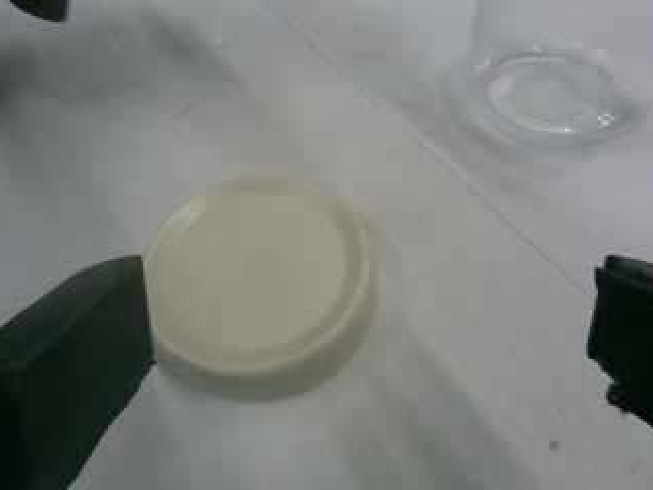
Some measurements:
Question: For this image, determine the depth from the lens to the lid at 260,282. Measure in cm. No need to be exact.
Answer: It's roughly 15 cm from the lens.

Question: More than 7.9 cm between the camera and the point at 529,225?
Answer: Yep

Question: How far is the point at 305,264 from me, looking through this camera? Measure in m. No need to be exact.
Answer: That's 0.15 m.

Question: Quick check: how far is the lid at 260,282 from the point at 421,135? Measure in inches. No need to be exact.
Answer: It's about 4 in.

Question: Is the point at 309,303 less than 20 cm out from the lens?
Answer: Yep

